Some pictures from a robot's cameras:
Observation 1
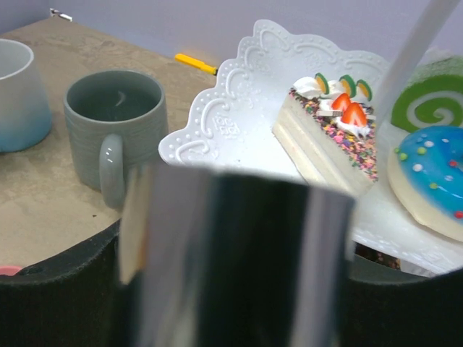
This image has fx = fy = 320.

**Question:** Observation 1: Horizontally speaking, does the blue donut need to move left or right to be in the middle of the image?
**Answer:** Left

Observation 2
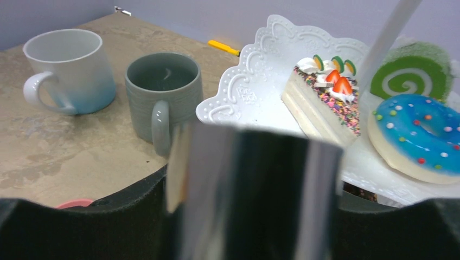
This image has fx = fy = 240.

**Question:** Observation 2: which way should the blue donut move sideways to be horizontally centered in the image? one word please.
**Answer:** Left

